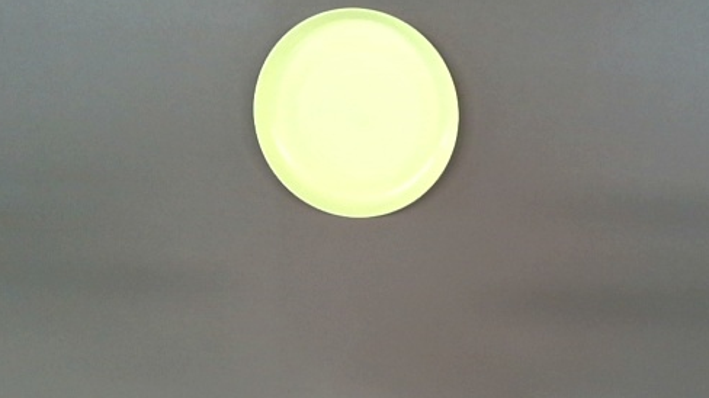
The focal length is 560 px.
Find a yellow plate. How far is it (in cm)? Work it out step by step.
Pixel: (355, 98)
Opposite edges: (282, 38), (430, 186)
Size in the image = √((430 - 282)² + (186 - 38)²) = 209 px
Physical size ≈ 18.4 cm
Distance from the camera = focal length · physical size / size in the image = 560 · 18.4 / 209 = 49.3 cm
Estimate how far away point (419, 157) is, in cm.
53.1
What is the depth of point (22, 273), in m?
0.576
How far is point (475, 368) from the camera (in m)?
0.616
